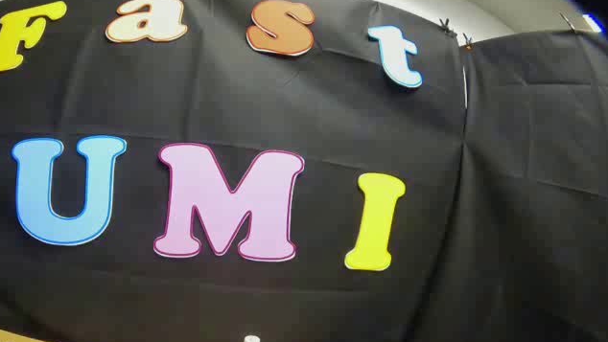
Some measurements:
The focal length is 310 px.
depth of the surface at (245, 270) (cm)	74
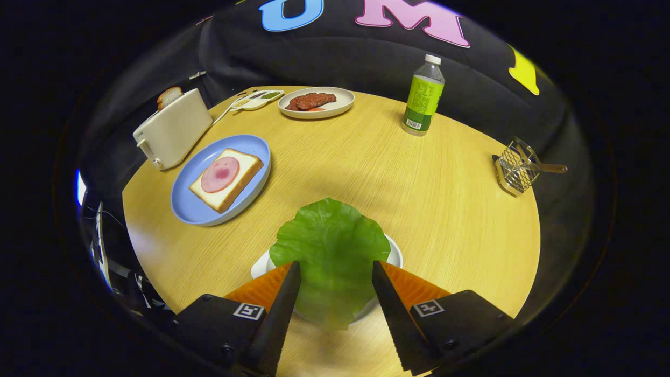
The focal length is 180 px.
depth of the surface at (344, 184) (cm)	26
